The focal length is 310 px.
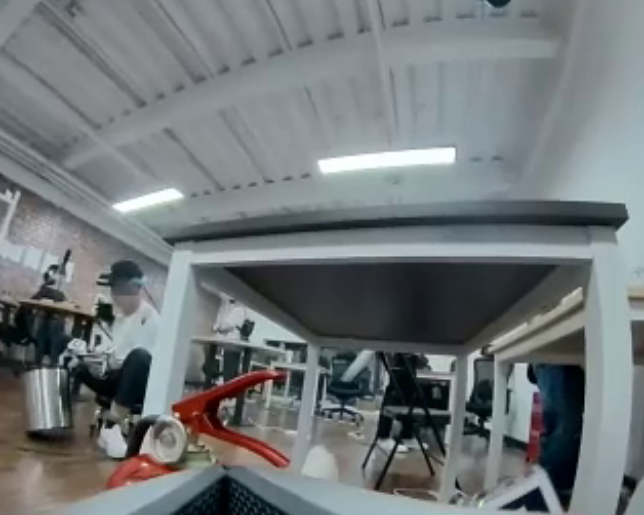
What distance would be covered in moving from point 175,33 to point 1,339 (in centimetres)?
318.0

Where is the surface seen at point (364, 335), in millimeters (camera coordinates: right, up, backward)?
(200, -351, -1422)

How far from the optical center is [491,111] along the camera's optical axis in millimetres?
2944

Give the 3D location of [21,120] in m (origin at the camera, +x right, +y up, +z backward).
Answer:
(-3.463, 1.916, -2.555)

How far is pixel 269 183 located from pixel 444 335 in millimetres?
3492

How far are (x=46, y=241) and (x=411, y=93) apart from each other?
471.4 cm

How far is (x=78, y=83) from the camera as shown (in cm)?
236.9

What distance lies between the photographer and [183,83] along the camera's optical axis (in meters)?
2.640

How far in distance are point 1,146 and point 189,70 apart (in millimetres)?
2628

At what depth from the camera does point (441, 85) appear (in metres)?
2.756

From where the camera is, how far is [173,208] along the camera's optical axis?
4556mm

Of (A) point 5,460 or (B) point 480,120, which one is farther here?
(B) point 480,120

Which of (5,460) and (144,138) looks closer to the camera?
(5,460)

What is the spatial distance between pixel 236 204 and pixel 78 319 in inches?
109.68

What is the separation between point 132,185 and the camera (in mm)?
4002

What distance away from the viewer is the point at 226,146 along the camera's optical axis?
11.663 feet

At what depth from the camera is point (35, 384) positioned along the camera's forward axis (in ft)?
2.832

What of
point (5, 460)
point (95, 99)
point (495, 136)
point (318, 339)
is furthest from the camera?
point (495, 136)

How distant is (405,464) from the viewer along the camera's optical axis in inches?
77.07

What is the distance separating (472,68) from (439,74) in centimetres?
28.3

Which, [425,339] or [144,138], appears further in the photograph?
[144,138]

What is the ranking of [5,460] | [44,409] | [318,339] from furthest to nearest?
[318,339], [44,409], [5,460]

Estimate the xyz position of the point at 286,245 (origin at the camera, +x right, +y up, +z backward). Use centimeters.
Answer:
(-5.9, 2.1, -51.9)
